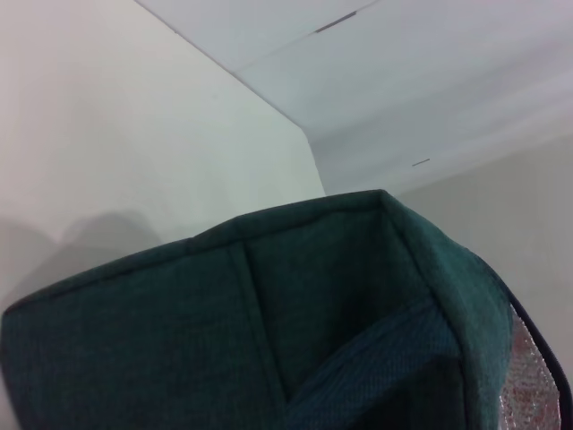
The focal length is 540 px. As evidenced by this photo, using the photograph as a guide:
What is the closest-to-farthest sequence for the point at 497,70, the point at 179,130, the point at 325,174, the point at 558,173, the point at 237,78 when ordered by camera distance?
1. the point at 179,130
2. the point at 237,78
3. the point at 497,70
4. the point at 325,174
5. the point at 558,173

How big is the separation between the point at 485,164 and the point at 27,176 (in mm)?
1499

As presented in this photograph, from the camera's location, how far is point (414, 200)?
65.14 inches

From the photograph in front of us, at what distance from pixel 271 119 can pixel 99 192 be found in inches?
15.48

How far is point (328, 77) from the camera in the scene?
668mm

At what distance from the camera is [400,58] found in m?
0.677

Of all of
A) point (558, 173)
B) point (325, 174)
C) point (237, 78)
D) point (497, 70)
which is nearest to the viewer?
point (237, 78)

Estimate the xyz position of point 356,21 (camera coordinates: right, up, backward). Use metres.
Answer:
(0.078, 0.200, -0.561)

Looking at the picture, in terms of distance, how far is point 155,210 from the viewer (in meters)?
0.362

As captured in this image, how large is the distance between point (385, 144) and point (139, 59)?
69.1 centimetres

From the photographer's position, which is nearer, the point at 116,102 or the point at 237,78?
the point at 116,102

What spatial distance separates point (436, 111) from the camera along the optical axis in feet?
3.032

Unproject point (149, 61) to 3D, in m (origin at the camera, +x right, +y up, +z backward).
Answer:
(-0.101, 0.122, -0.426)

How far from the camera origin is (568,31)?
2.451ft

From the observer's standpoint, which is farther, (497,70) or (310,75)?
(497,70)

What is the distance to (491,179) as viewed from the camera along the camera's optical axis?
158.6cm

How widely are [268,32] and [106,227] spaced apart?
302 millimetres

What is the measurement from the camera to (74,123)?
12.34 inches

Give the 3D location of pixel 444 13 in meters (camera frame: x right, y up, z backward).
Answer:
(0.177, 0.222, -0.597)

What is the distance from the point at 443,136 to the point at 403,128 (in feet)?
0.578

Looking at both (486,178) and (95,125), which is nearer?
(95,125)

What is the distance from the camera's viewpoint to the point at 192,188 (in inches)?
16.56

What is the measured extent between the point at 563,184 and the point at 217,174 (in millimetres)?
1348
